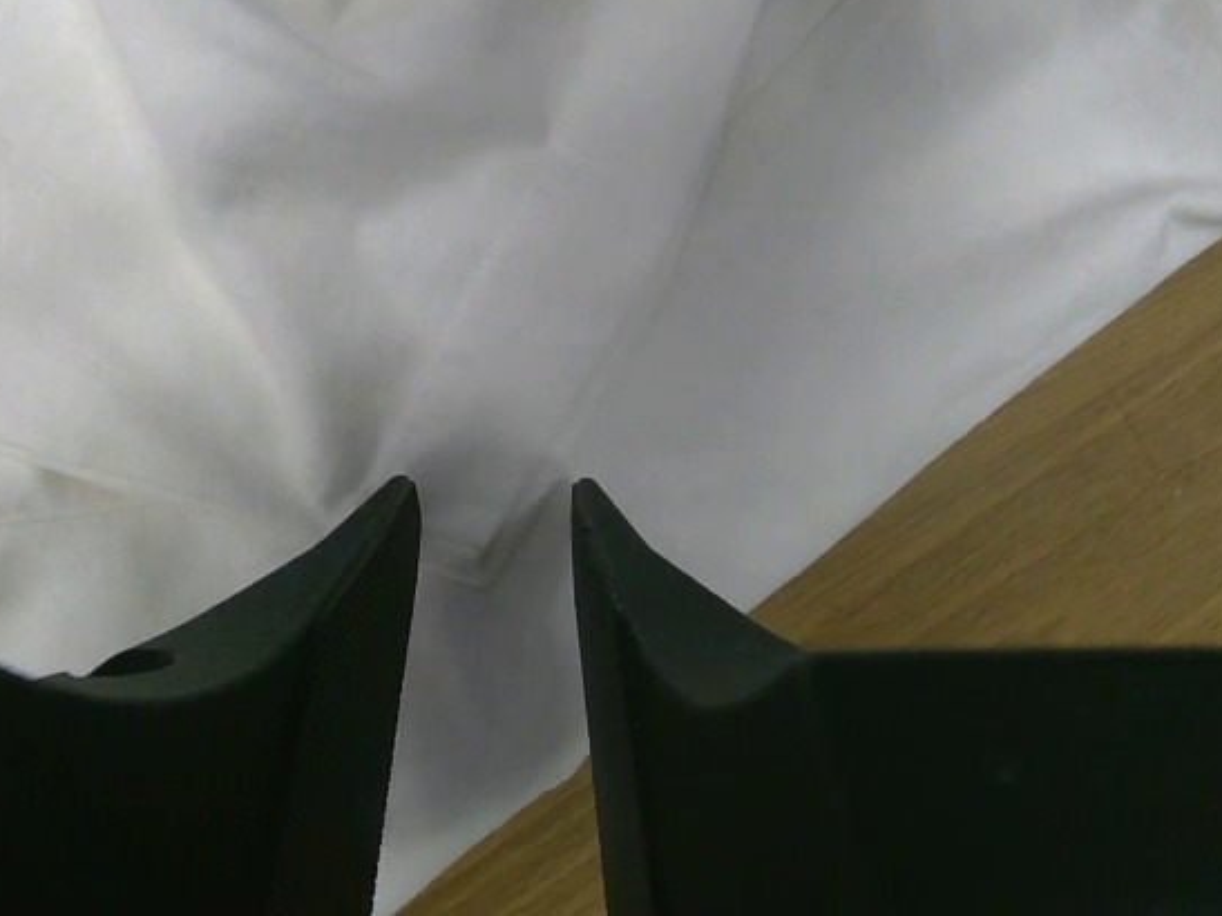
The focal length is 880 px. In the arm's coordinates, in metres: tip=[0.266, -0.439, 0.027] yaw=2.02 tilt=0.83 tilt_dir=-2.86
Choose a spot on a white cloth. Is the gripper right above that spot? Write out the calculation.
White cloth: at (255, 179)
Where the gripper would land: (483, 493)
Error right in the image ≈ -0.037 m
Error up in the image ≈ 0.054 m
Image right, in the arm's axes = (cos(yaw), sin(yaw)) = (cos(2.02), sin(2.02)) = (-0.434, 0.901)
Image up, in the arm's axes = (-sin(yaw), cos(yaw)) = (-0.901, -0.434)
Move = error right × image right + error up × image up = -0.037 × (-0.434, 0.901) + 0.054 × (-0.901, -0.434) = (-0.033, -0.057) m
Goal = tip + move = (0.266, -0.439) + (-0.033, -0.057) = (0.233, -0.496) m
Length of the move = √((-0.033)² + (-0.057)²) = 0.066 m
Lined up (within 0.02 m)? 0.066 ≥ 0.02, so no
